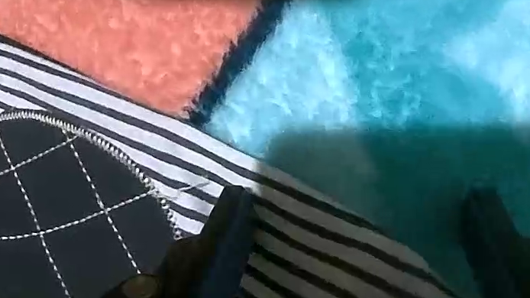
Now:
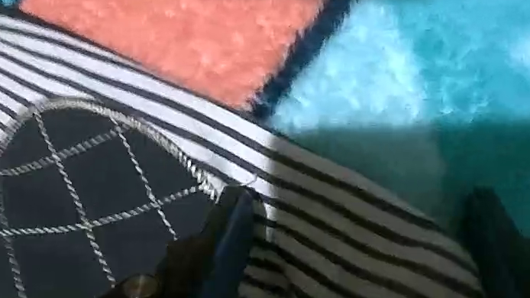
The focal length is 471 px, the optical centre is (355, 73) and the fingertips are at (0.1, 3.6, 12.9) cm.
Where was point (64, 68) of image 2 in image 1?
[19, 81]
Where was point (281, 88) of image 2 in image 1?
[216, 95]
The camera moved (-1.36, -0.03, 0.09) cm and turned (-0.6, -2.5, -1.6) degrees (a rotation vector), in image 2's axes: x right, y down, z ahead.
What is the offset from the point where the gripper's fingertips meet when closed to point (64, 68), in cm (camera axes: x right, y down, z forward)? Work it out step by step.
Match in image 1: (19, 81)
Lens distortion: too large to triangulate
Estimated depth ≈ 14.4 cm
Right of the camera ≈ -10.4 cm
Down from the camera ≈ -0.2 cm
Offset = (right, down, depth) - fingertips = (-10.4, -0.2, 14.4) - (0.1, 3.6, 12.9) = (-10.5, -3.8, 1.5) cm
Between the fingers? no
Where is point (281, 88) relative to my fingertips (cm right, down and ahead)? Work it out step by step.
Match in image 1: (216, 95)
Lens distortion: too large to triangulate
Estimated depth ≈ 13.5 cm
Right of the camera = (x - centre x) * depth / focal length = (281 - 355) * 13.5 / 471 = -2.1 cm
Down from the camera = (y - centre y) * depth / focal length = (88 - 73) * 13.5 / 471 = 0.4 cm
Offset = (right, down, depth) - fingertips = (-2.1, 0.4, 13.5) - (0.1, 3.6, 12.9) = (-2.2, -3.2, 0.6) cm
Between the fingers? no
